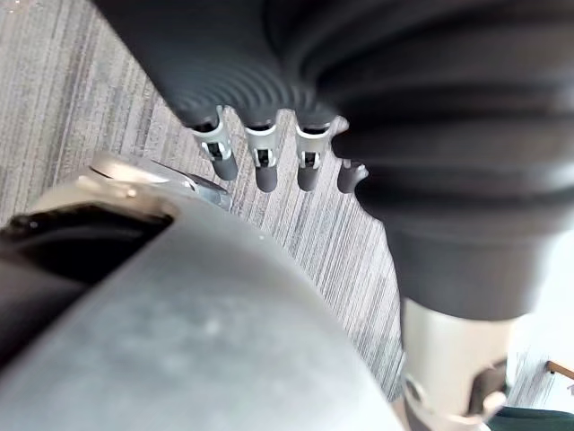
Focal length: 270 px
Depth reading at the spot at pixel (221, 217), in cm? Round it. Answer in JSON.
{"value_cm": 13}
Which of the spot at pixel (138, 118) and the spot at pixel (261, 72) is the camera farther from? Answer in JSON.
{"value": "spot at pixel (138, 118)"}
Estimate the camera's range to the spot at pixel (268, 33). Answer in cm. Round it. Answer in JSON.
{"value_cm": 6}
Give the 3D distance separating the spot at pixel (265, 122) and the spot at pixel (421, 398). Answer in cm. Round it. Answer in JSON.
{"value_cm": 11}
